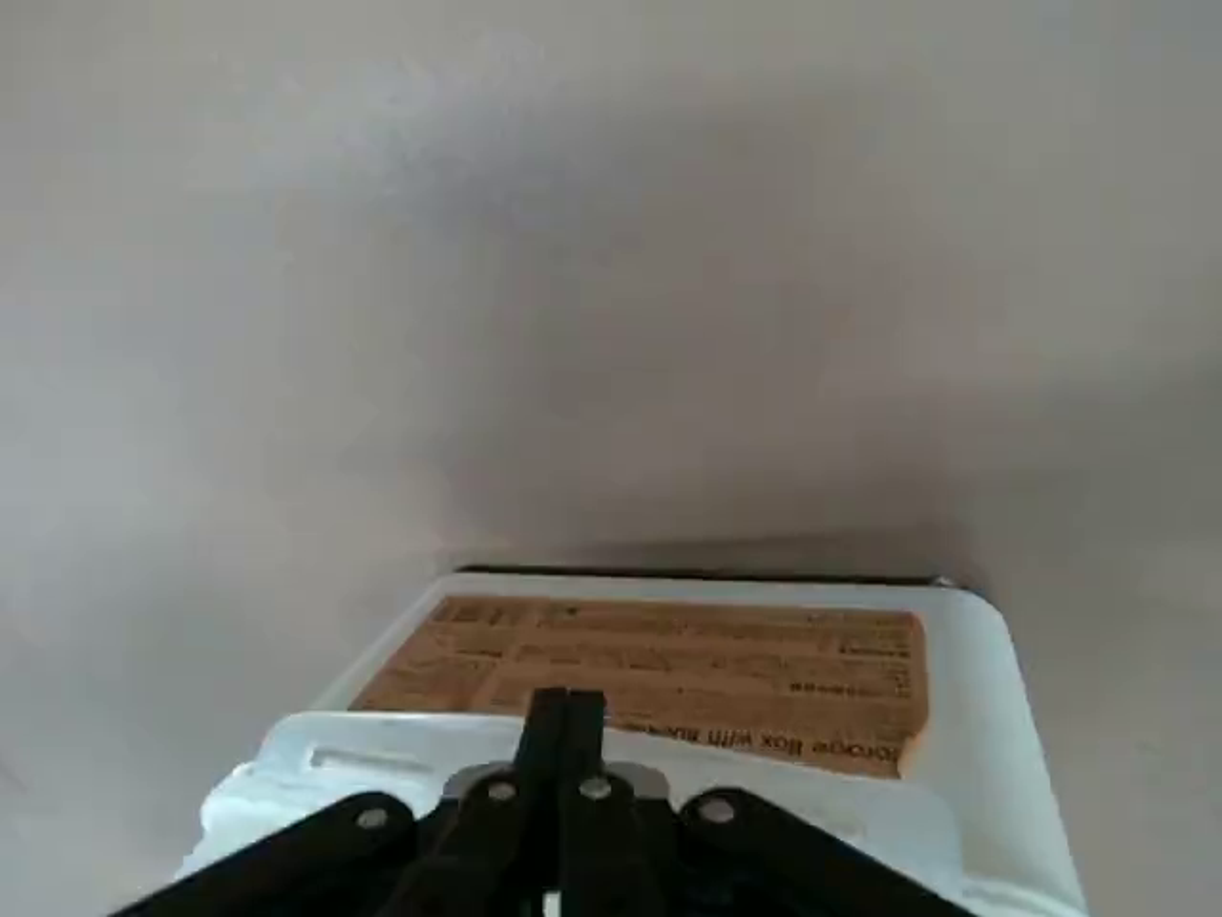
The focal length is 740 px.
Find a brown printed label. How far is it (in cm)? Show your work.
Pixel: (816, 686)
Endpoints: (378, 672), (927, 696)
Size in pixels = √((927 - 378)² + (696 - 672)²) = 550 px
True size ≈ 15.0 cm
Depth = focal length × true size / size in pixels = 740 × 15.0 / 550 = 20.2 cm
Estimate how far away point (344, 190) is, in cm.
22.3
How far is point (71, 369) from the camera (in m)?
0.298
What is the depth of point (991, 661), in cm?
19.0
